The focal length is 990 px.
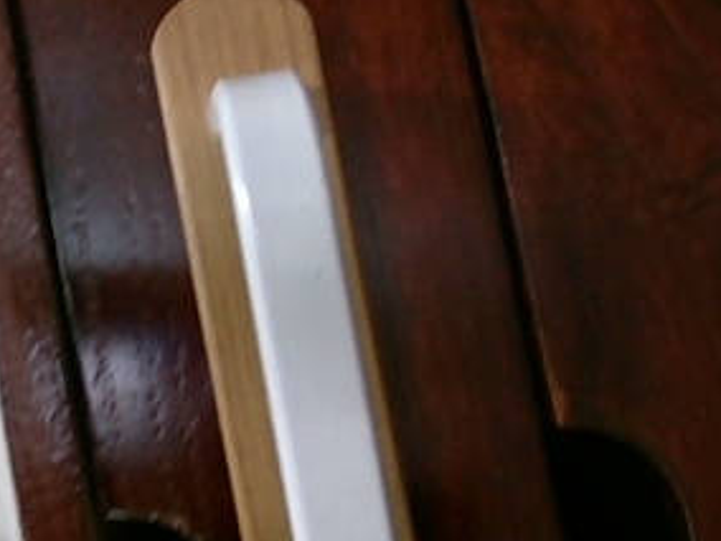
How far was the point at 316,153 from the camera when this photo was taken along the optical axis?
0.149 meters

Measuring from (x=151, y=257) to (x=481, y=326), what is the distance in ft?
0.199

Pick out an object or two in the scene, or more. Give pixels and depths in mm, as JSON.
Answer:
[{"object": "white handle", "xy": [305, 422], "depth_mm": 146}]

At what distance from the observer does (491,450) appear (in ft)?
0.599

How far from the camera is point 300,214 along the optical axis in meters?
0.147

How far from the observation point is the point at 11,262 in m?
0.171

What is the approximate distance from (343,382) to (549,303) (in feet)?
0.176

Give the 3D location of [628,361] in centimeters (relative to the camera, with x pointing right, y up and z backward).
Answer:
(4.7, -1.6, -18.7)

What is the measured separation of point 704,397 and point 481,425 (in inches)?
1.61

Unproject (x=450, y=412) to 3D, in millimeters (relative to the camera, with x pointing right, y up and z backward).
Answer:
(15, -25, -182)

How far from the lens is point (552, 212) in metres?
0.186

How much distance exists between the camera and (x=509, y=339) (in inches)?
7.23

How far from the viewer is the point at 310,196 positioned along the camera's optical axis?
148 millimetres

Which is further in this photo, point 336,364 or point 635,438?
point 635,438

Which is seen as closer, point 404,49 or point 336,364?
point 336,364

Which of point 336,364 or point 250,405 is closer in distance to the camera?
point 336,364

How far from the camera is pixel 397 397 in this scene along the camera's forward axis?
180mm

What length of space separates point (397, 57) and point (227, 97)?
4.4 centimetres
